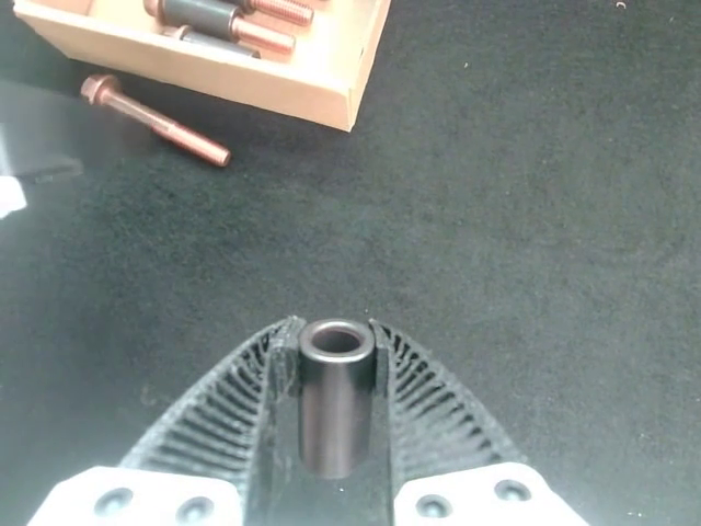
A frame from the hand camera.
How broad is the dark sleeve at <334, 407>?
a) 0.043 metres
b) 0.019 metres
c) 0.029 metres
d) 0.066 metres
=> b
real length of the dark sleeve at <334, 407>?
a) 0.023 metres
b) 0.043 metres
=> b
